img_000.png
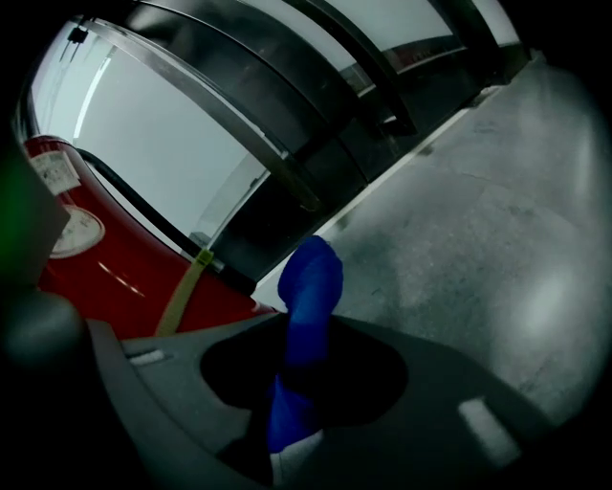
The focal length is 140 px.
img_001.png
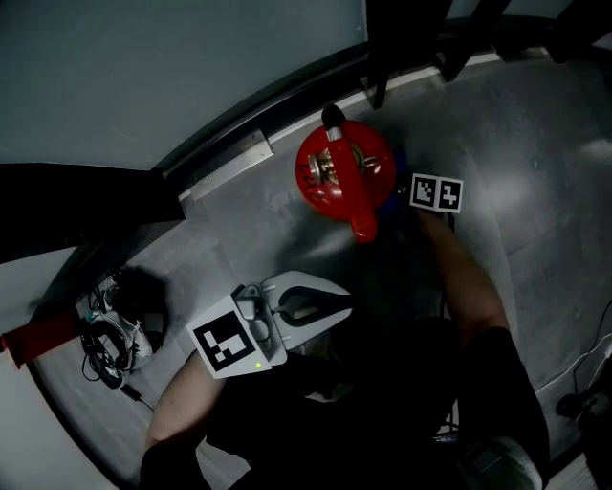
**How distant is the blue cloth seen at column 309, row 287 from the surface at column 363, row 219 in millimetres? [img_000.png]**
approx. 194mm

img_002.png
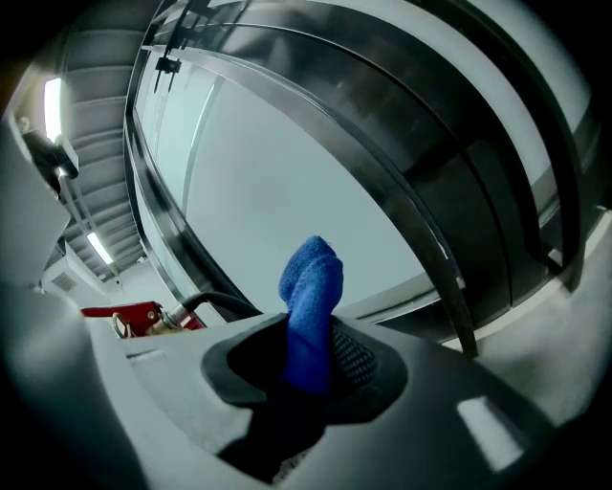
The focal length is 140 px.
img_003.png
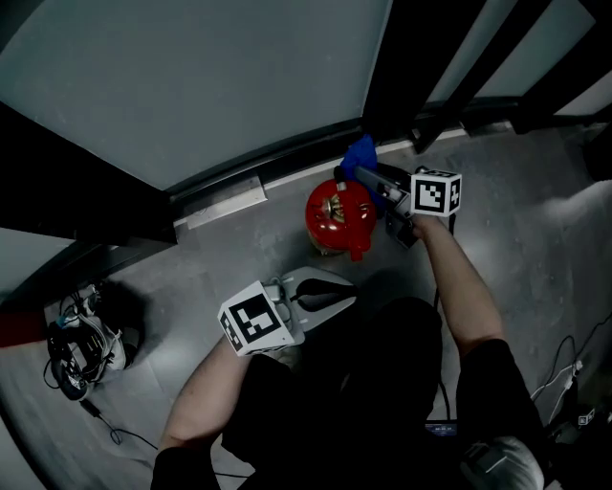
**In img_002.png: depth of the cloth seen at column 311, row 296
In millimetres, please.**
approx. 88mm

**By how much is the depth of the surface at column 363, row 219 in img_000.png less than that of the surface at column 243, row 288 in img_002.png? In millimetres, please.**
262mm

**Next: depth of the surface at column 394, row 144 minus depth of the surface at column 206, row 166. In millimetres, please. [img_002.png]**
approx. -177mm

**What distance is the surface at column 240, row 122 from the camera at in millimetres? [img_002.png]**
approx. 236mm

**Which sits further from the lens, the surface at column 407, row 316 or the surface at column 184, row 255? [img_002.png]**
the surface at column 184, row 255

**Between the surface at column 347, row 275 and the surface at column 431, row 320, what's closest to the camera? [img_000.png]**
the surface at column 431, row 320

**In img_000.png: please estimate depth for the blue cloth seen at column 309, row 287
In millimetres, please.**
approx. 94mm

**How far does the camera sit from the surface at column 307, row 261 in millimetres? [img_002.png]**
approx. 100mm

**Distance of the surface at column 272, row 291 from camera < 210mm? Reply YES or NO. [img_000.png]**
NO

